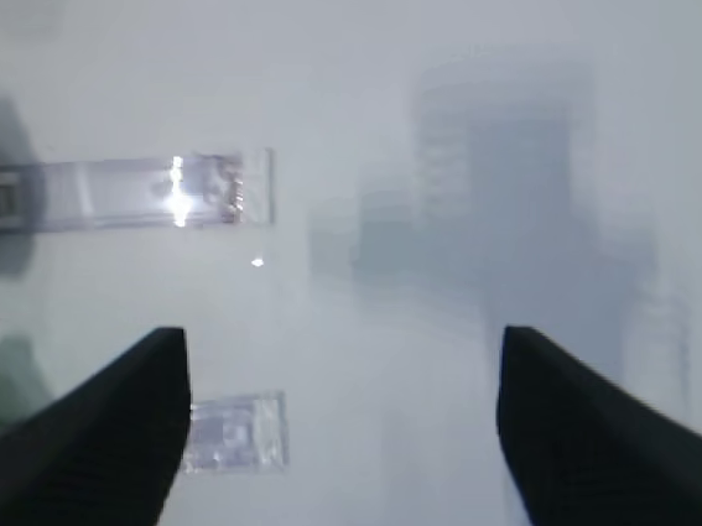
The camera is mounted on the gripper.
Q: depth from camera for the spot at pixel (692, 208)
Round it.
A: Its depth is about 30 cm.
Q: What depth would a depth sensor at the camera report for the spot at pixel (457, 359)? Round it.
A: It's 31 cm away.
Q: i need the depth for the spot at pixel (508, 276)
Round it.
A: Its depth is about 30 cm.
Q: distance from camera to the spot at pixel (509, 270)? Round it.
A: Its depth is about 30 cm.
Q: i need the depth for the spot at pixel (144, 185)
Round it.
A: It's about 29 cm away.
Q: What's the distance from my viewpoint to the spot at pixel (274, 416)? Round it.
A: Its depth is about 31 cm.
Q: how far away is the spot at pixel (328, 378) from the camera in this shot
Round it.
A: 31 cm.
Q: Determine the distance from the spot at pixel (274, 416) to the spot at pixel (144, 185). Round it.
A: About 13 cm, straight-line.
